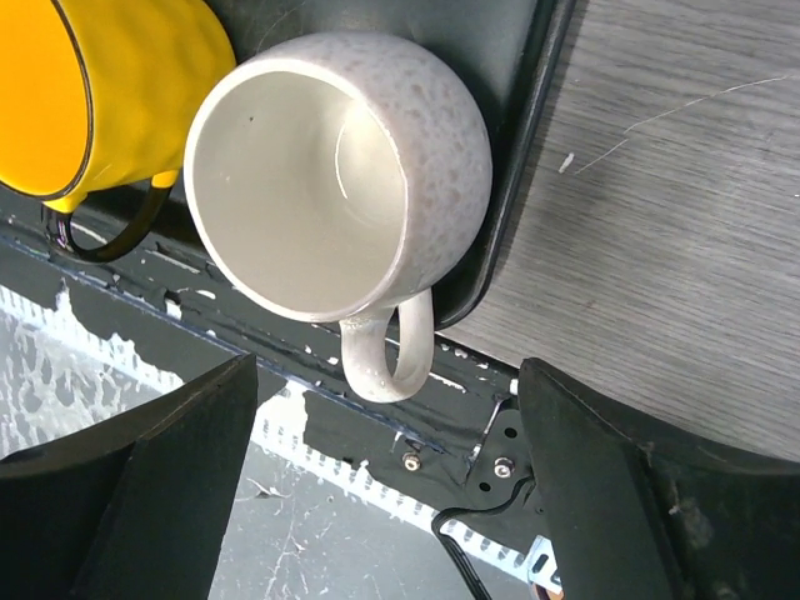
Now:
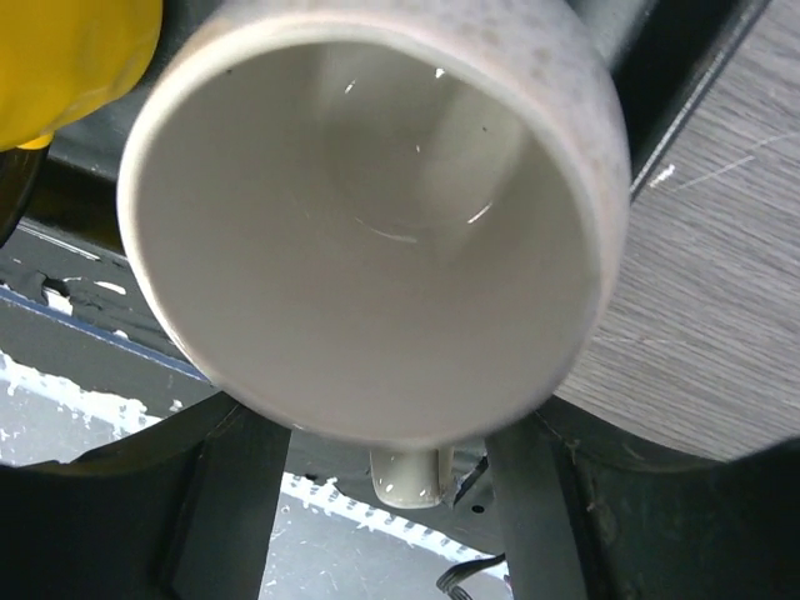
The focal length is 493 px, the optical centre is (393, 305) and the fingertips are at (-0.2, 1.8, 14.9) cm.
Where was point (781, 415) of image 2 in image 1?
[733, 371]
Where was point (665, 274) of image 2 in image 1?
[591, 242]
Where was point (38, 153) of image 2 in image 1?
[164, 191]
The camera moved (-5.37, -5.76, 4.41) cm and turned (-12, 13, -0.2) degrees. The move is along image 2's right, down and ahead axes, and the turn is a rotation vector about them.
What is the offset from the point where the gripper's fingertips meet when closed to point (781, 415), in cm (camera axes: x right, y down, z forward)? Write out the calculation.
Match in image 1: (733, 371)
Lens distortion: small
Without the rotation = (733, 371) rotated by (12, -13, 0.2) degrees = (587, 266)
Disparity in x = 587 − 781 = -194 px
Pixels from centre = 587 − 393 = 194 px
Depth = (focal length × move right − pixels from centre × move ahead) ÷ disparity = (493 × (-5.37) − 194 × 4.41) ÷ (-194) = (-2647.41 − 855.54) ÷ (-194) = -3502.95 ÷ (-194) = 18.1 cm
Right of the camera ≈ 14.5 cm
Down from the camera ≈ 4.1 cm
From the fingertips = (right, down, depth) − fingertips = (14.5, 4.1, 18.1) − (-0.2, 1.8, 14.9) = (14.7, 2.3, 3.2) cm
Would closing now pinch that exact spot? no
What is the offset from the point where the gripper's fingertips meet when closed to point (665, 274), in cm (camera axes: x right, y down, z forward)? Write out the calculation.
Match in image 1: (591, 242)
Lens distortion: small
Without the rotation = (591, 242) rotated by (12, -13, 0.2) degrees = (476, 140)
Disparity in x = 476 − 665 = -189 px
Pixels from centre = 476 − 393 = 83 px
Depth = (focal length × move right − pixels from centre × move ahead) ÷ disparity = (493 × (-5.37) − 83 × 4.41) ÷ (-189) = (-2647.41 − 366.03) ÷ (-189) = -3013.44 ÷ (-189) = 15.9 cm
Right of the camera = (x − centre x) × depth ÷ focal length = (665 − 393) × 15.9 ÷ 493 = 8.8 cm
Down from the camera = (y − centre y) × depth ÷ focal length = (274 − 305) × 15.9 ÷ 493 = -1.0 cm
From the fingertips = (right, down, depth) − fingertips = (8.8, -1.0, 15.9) − (-0.2, 1.8, 14.9) = (9.0, -2.8, 1.0) cm
Would closing now pinch that exact spot? no
